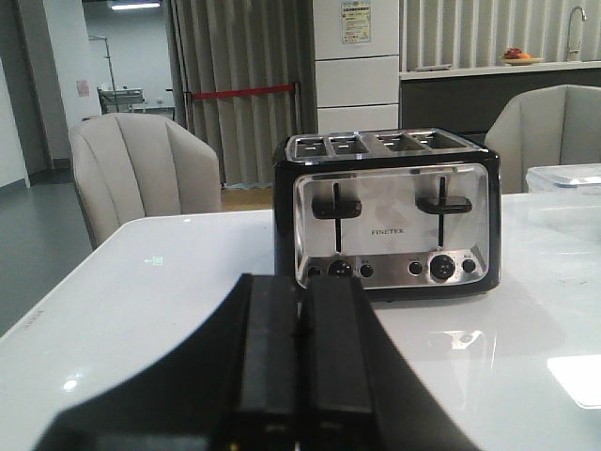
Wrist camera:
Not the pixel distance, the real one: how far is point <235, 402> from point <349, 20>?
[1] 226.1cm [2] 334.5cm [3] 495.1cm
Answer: 2
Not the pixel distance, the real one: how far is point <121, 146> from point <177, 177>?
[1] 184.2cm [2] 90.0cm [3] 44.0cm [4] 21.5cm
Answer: 4
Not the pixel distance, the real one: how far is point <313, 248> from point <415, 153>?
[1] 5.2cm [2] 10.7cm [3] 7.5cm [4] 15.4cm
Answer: 4
